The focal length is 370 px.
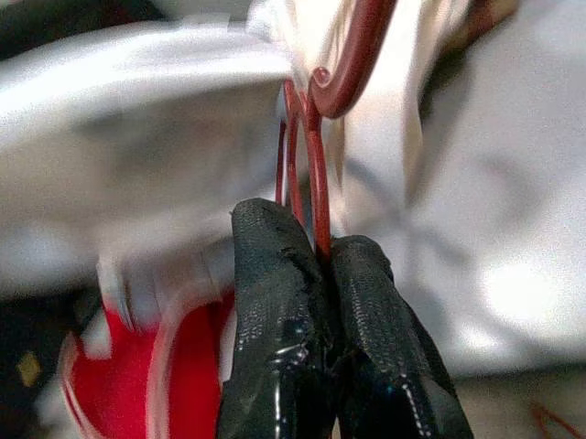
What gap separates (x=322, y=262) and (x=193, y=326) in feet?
0.656

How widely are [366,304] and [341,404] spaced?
0.017 m

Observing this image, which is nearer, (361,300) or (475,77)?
(361,300)

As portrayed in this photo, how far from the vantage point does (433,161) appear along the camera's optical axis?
19.2cm

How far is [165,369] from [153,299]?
0.062 metres

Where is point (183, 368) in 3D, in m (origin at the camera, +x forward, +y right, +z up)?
(0.236, -0.070, -0.095)

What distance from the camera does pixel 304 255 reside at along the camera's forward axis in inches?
2.80

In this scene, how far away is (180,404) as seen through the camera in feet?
0.727

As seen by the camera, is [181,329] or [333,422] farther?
[181,329]

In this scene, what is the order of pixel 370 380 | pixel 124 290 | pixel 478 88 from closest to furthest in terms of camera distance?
pixel 370 380 < pixel 478 88 < pixel 124 290

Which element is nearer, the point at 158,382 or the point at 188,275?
the point at 158,382

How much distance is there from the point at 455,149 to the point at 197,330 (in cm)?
19.8

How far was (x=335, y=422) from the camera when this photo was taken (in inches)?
2.36

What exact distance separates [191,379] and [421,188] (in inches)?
7.05

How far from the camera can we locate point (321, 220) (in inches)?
3.50

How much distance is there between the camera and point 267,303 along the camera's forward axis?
0.203 ft

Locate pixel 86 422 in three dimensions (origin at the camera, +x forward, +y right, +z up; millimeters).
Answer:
(308, -172, -169)

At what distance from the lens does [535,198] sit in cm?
13.7

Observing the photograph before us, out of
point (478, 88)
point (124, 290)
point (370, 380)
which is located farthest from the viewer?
point (124, 290)

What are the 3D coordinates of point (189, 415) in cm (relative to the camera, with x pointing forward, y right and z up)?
(21.9, -6.1, -11.7)

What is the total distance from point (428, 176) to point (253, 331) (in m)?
0.153

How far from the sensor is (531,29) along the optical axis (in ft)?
0.691
